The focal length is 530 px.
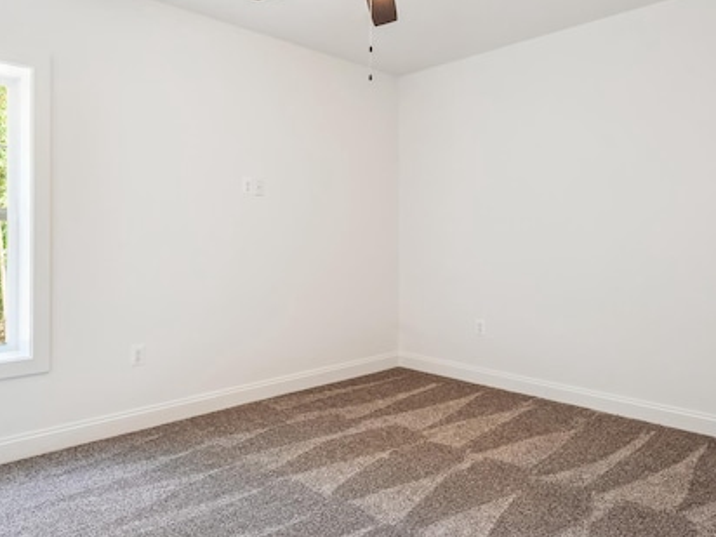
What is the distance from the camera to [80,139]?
2.90m

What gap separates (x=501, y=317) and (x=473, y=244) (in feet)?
2.02

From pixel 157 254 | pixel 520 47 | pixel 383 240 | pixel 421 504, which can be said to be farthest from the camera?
pixel 383 240

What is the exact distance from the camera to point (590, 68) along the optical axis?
12.1 feet

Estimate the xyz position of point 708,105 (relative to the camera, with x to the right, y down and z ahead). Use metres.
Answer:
(2.04, -0.96, 3.23)

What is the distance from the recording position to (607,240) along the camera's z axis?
12.0 ft

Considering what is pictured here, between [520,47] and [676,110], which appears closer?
[676,110]

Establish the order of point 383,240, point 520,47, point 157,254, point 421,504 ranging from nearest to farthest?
point 421,504 < point 157,254 < point 520,47 < point 383,240

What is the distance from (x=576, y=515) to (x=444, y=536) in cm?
61

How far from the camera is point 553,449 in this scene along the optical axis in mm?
3037

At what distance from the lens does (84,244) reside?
9.64 ft

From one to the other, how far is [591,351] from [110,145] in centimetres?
337

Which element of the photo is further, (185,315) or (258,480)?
(185,315)

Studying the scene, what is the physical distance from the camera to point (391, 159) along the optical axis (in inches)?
188

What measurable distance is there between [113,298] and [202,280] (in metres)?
0.59

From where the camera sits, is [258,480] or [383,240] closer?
[258,480]

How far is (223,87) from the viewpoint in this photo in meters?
3.53

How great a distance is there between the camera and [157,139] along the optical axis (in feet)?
10.6

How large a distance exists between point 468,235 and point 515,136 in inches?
33.2

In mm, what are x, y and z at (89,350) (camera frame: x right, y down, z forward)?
(-1537, 465, 2979)

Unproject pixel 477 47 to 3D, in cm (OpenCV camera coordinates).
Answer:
(90, -168, 408)

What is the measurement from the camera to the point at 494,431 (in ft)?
10.8

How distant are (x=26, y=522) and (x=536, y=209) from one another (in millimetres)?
3565
